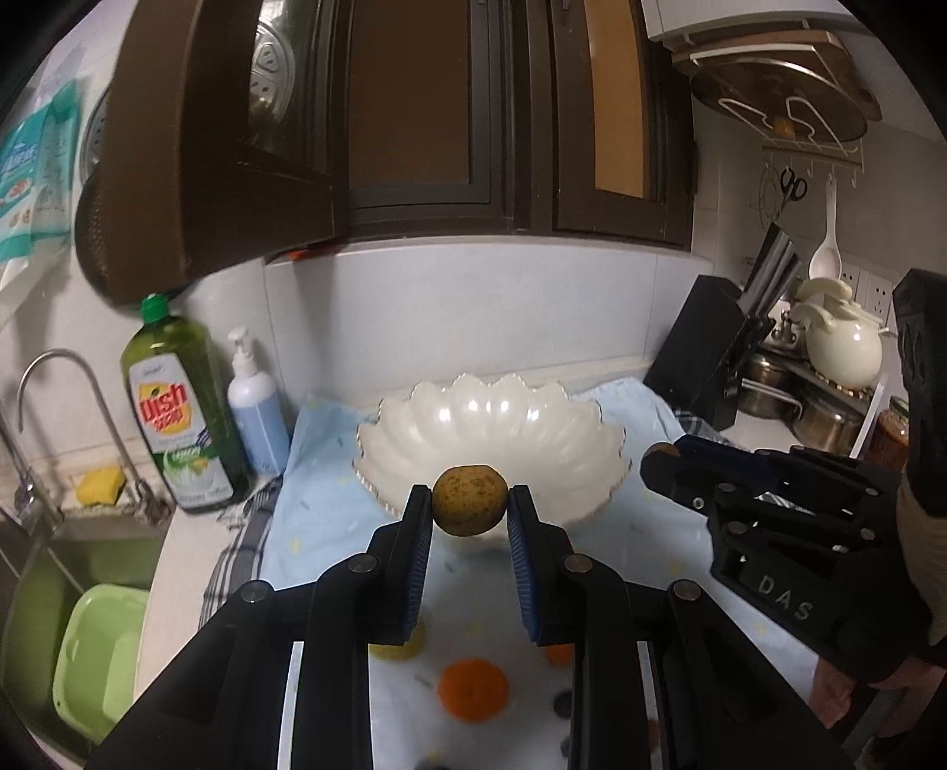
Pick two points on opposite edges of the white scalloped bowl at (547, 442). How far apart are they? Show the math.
Real size ≈ 27.6 cm
Edges: (358, 440), (622, 455)
Size in pixels = √((622 − 358)² + (455 − 440)²) = 264 px
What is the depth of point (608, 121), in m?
0.456
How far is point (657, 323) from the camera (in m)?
0.589
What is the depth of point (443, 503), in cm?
11.1
